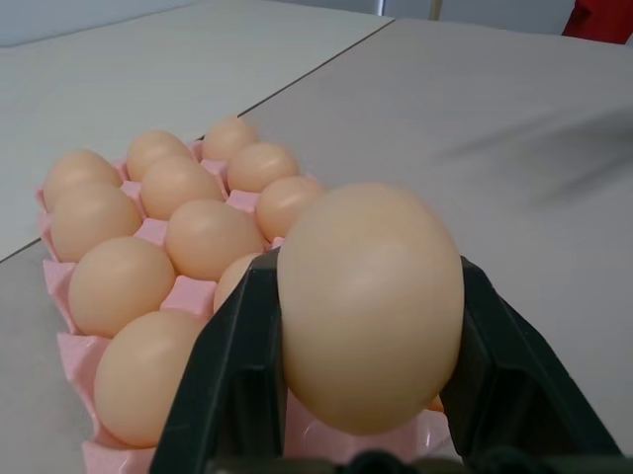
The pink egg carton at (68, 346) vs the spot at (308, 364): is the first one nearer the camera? no
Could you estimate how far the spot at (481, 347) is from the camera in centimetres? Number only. 6.2
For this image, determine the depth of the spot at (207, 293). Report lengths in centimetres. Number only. 14.3
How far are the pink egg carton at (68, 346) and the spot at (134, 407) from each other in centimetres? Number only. 4.8
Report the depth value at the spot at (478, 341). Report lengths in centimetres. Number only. 6.3
